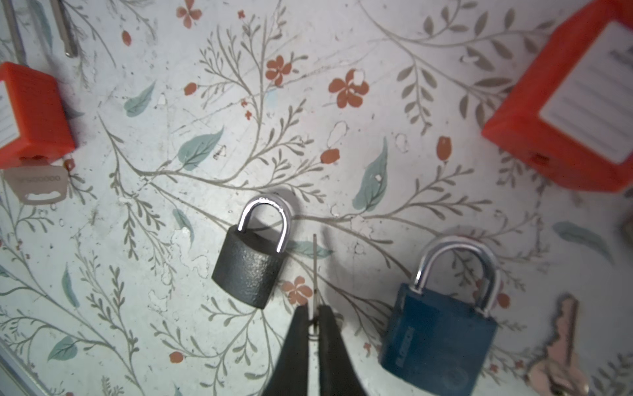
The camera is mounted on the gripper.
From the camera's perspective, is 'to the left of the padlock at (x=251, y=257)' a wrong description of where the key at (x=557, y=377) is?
Yes.
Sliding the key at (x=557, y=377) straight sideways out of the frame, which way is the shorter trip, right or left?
Right.
